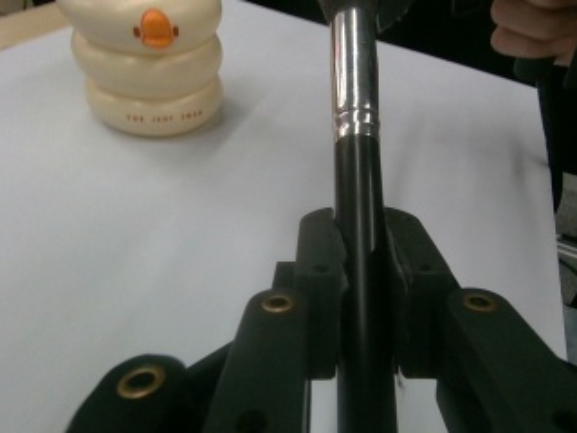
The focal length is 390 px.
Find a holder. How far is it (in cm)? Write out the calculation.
Position in the image: (148, 62)
Edges: (82, 68), (219, 68)
Apparent span = 219 - 82 = 137 px
True span ≈ 9.0 cm
Depth = focal length · true span / apparent span = 390 · 9.0 / 137 = 25.6 cm
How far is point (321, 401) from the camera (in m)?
0.182
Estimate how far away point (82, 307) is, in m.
0.195
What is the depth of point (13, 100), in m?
0.302
